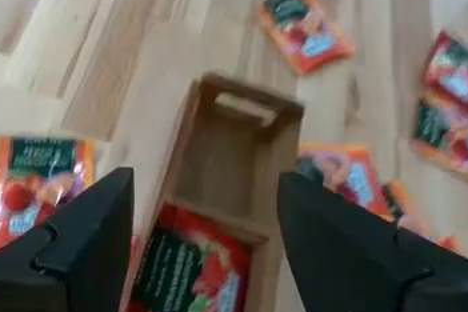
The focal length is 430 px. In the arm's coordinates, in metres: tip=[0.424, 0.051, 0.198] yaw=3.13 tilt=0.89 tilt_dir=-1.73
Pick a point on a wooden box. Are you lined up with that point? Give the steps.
Wooden box: pixel (234, 152)
Spot straight below the gripper: (151, 284)
Error right in the picture ≈ 0.062 m
Error up in the picture ≈ 0.098 m
Picture right, in the arm's axes = (cos(yaw), sin(yaw)) = (cos(3.13), sin(3.13)) = (-1.000, 0.012)
Picture up, in the arm's axes = (-sin(yaw), cos(yaw)) = (-0.012, -1.000)
Move = error right · picture right + error up · picture up = 0.062 · (-1.000, 0.012) + 0.098 · (-0.012, -1.000) = (-0.063, -0.097) m
Target = tip + move = (0.424, 0.051) + (-0.063, -0.097) = (0.361, -0.046) m
Length of the move = √((-0.063)² + (-0.097)²) = 0.116 m
Lined up (within 0.02 m)? 0.116 ≥ 0.02, so no
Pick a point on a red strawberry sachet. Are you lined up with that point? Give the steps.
Red strawberry sachet: pixel (187, 306)
Spot straight below the gripper: (151, 284)
Error right in the picture ≈ 0.020 m
Error up in the picture ≈ -0.010 m
Picture right, in the arm's axes = (cos(yaw), sin(yaw)) = (cos(3.13), sin(3.13)) = (-1.000, 0.012)
Picture up, in the arm's axes = (-sin(yaw), cos(yaw)) = (-0.012, -1.000)
Move = error right · picture right + error up · picture up = 0.020 · (-1.000, 0.012) + (-0.010) · (-0.012, -1.000) = (-0.020, 0.010) m
Target = tip + move = (0.424, 0.051) + (-0.020, 0.010) = (0.404, 0.061) m
Length of the move = √((-0.020)² + 0.010²) = 0.022 m
Lined up (within 0.02 m)? 0.022 ≥ 0.02, so no
